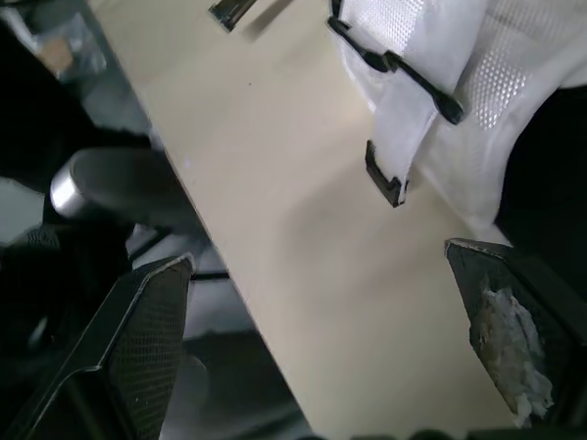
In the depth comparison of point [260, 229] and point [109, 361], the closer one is point [109, 361].
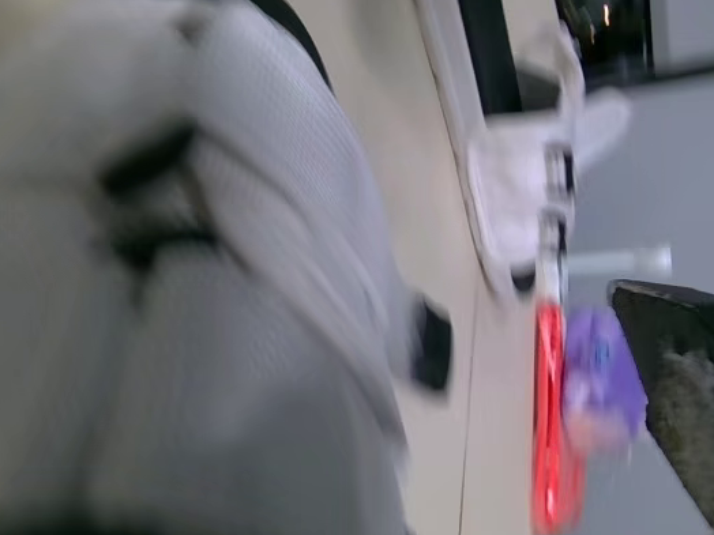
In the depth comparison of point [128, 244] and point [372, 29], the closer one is point [128, 244].
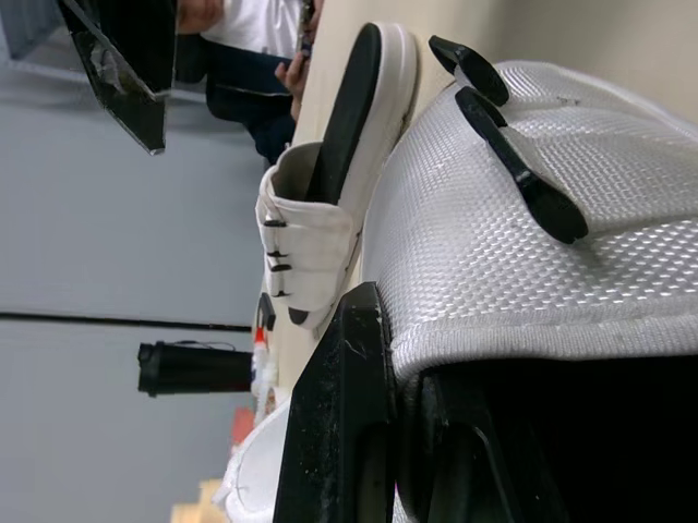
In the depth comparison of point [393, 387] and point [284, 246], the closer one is point [393, 387].
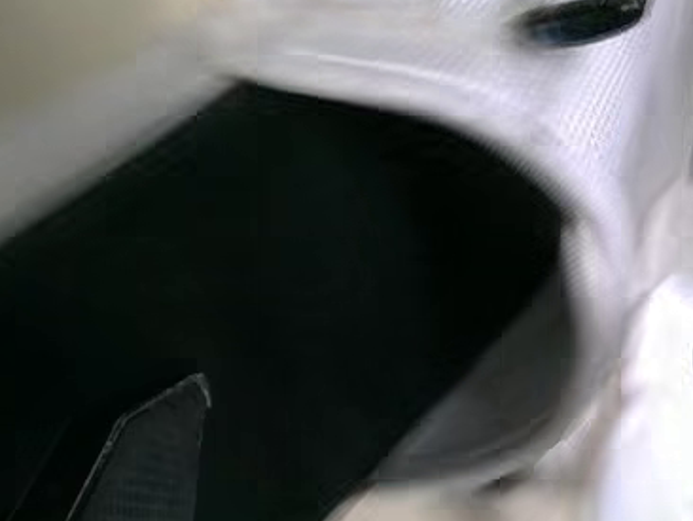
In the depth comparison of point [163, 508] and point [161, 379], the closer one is point [163, 508].
